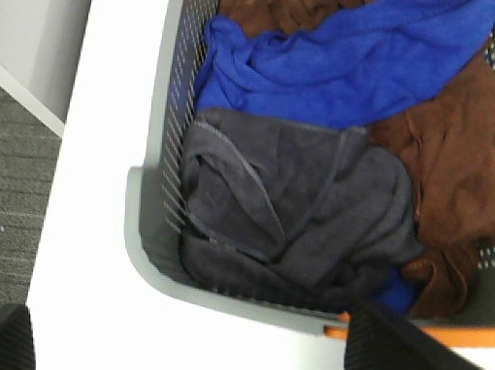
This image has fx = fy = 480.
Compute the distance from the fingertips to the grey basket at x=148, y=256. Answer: It's 16.1 cm.
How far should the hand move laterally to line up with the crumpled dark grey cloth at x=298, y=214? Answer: 9.6 cm to the right, approximately.
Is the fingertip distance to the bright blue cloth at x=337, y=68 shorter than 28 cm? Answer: no
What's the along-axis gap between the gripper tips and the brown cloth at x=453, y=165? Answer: 25.8 cm more.
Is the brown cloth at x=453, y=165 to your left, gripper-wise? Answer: no
